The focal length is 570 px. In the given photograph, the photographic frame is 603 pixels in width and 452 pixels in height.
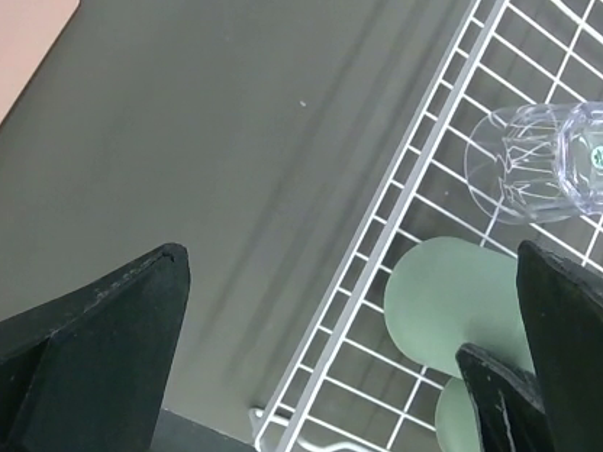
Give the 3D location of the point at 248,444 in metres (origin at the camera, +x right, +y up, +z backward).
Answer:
(-0.036, -0.149, -0.404)

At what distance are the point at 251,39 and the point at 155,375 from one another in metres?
0.31

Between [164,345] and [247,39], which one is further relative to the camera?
[247,39]

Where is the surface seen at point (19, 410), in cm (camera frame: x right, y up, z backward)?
(-3.8, -2.5, -8.1)

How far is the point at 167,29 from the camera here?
1.238 ft

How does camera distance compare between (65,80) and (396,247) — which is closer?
(65,80)

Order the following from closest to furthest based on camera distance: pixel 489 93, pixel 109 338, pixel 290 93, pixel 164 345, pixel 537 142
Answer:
pixel 109 338 < pixel 164 345 < pixel 537 142 < pixel 290 93 < pixel 489 93

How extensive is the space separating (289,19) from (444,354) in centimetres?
24.9

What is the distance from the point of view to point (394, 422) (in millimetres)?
427

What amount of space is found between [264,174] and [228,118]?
0.05m

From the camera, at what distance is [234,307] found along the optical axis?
1.301 ft

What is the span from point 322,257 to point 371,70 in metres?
0.14

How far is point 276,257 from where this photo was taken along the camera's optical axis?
0.40 m

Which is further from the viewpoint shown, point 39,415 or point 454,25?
point 454,25

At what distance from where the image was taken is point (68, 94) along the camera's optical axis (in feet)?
1.20

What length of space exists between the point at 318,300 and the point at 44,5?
263 mm

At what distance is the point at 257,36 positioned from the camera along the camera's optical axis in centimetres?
39.1

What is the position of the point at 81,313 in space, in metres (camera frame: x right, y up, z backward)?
(-0.037, -0.015, -0.100)

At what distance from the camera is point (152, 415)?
5.14 inches

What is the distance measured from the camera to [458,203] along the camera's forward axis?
1.417ft

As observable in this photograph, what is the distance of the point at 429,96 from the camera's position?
0.38 meters

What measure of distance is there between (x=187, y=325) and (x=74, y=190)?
11.4 cm

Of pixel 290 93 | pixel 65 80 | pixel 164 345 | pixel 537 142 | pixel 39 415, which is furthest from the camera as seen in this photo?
pixel 290 93
